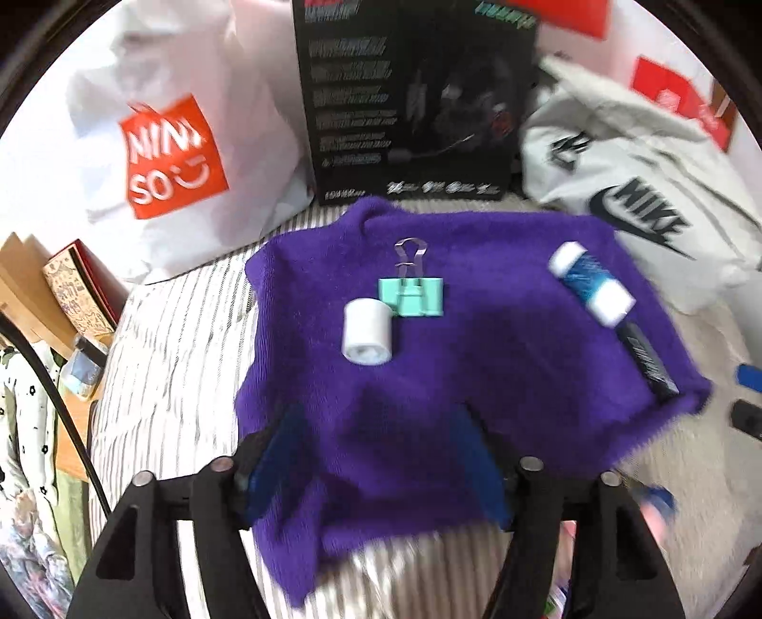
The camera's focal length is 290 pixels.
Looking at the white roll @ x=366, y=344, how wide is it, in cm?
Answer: 3 centimetres
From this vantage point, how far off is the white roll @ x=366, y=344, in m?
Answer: 0.17 metres
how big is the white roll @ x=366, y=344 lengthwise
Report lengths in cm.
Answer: 4 centimetres
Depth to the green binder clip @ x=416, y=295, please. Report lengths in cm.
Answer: 20 centimetres
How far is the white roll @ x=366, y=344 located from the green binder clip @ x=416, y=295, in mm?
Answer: 57 millimetres
